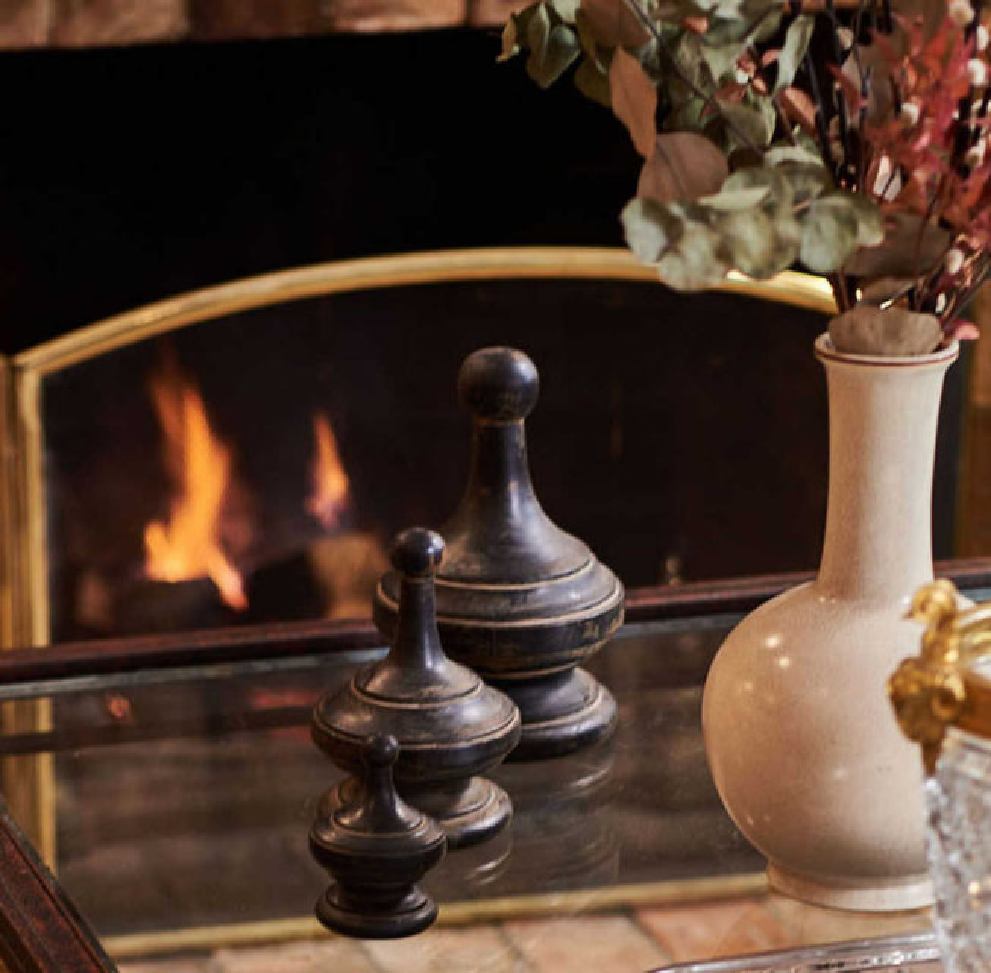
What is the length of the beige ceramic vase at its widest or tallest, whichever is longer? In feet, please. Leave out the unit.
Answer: 1.0
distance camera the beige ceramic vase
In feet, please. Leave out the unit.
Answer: 5.8
